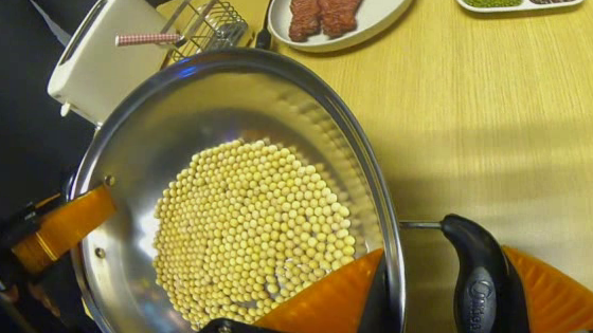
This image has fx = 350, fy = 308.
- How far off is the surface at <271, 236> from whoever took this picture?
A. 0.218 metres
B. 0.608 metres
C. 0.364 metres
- A
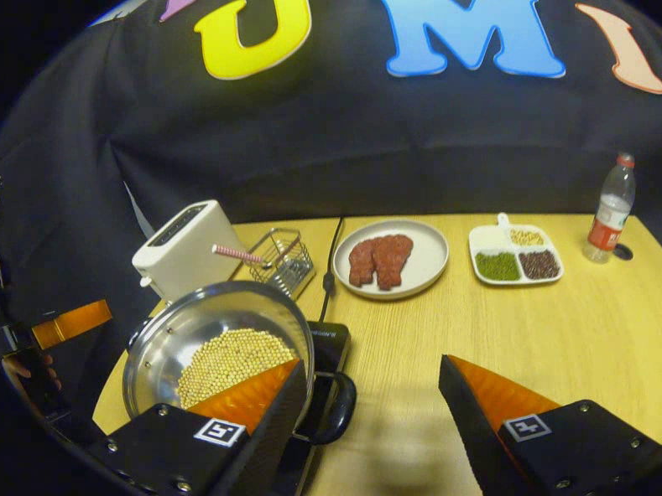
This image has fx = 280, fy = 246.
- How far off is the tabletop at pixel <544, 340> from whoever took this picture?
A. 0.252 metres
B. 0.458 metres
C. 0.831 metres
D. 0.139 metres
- A
